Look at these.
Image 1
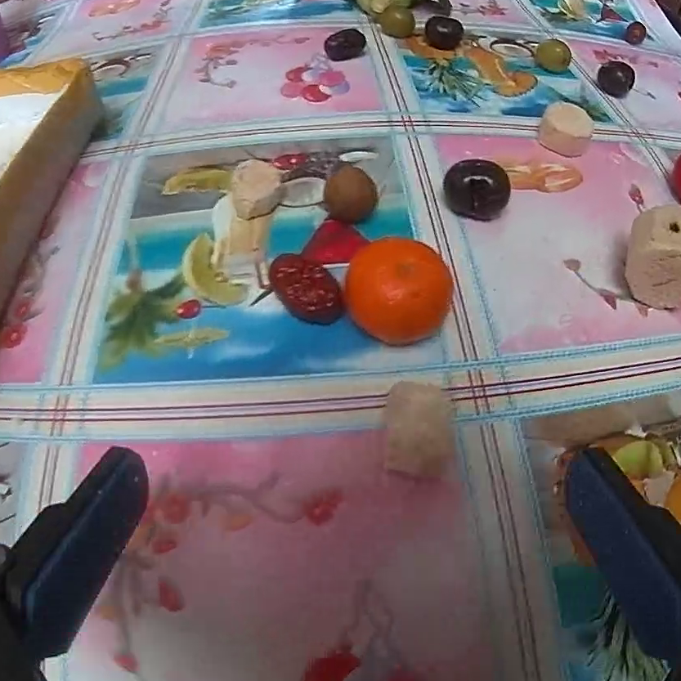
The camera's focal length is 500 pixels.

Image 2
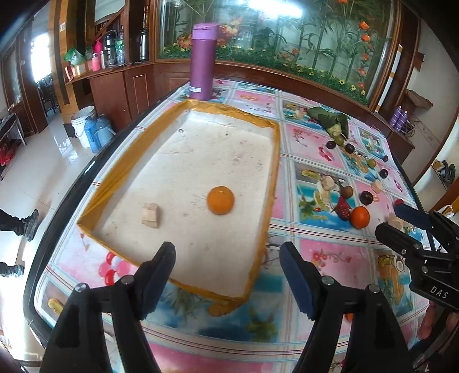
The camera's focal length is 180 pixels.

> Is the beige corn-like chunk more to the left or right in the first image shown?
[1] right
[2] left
1
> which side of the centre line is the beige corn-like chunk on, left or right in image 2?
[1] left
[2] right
1
